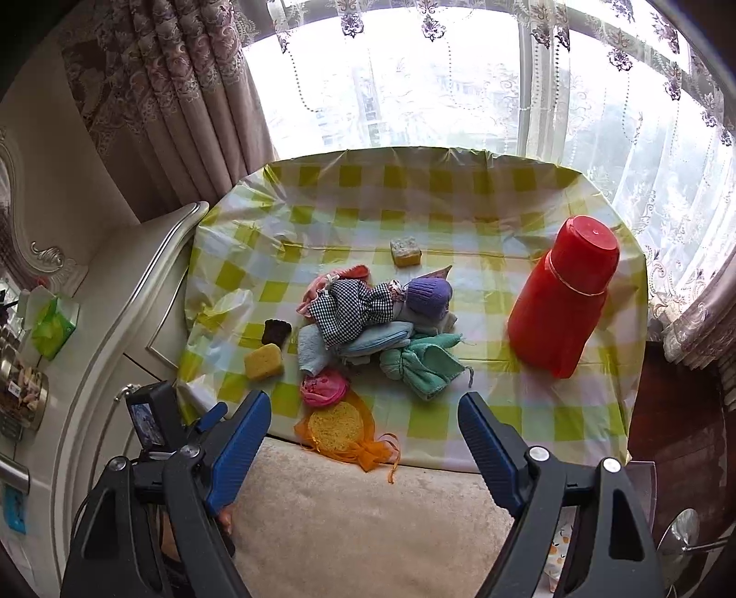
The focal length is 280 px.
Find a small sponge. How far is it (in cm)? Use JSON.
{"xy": [405, 250], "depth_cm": 54.9}
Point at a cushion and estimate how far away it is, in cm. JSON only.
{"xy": [368, 529], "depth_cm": 24.5}
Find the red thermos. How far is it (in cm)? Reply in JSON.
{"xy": [565, 294], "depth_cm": 28.0}
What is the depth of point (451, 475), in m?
0.314
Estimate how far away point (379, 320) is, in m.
0.396
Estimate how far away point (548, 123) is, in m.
0.463
